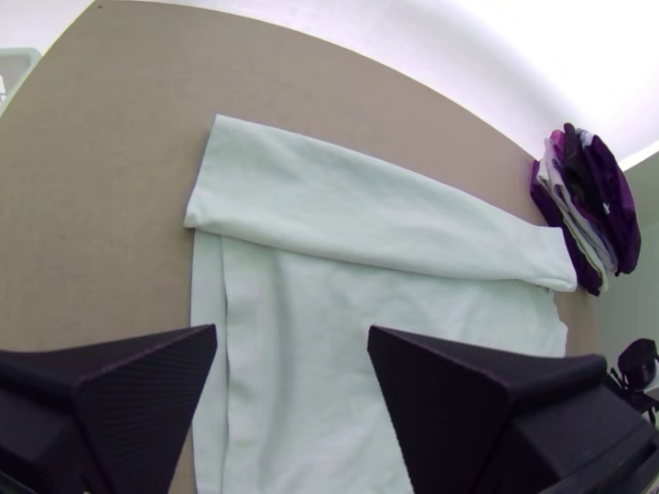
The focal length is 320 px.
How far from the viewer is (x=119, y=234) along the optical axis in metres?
0.213

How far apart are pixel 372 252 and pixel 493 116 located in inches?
21.50

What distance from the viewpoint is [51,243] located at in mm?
182

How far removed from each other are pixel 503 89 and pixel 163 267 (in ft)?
2.392

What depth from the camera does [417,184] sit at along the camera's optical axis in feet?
1.259

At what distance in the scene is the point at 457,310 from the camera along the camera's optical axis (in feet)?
1.144

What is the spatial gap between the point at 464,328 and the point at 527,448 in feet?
1.113

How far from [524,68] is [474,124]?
0.207 m

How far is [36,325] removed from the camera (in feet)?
0.518

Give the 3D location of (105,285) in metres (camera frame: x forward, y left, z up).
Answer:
(0.196, 0.170, -0.030)

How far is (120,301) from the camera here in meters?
0.199

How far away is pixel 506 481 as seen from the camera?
1.58 inches

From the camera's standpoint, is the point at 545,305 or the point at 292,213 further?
the point at 545,305

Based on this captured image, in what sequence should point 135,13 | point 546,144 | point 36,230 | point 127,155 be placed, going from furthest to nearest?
point 546,144, point 135,13, point 127,155, point 36,230

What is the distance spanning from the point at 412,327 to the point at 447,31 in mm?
515

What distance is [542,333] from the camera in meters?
0.437

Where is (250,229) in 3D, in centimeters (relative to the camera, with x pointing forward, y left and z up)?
(26.2, 6.7, 1.5)

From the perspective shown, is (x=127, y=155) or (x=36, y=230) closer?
(x=36, y=230)

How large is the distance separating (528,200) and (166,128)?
0.633 metres

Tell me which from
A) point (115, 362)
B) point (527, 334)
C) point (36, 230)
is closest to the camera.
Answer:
point (115, 362)

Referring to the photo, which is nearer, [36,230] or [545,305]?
[36,230]

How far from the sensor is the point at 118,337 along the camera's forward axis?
0.622 ft

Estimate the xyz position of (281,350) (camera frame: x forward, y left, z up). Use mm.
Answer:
(244, 38, -84)
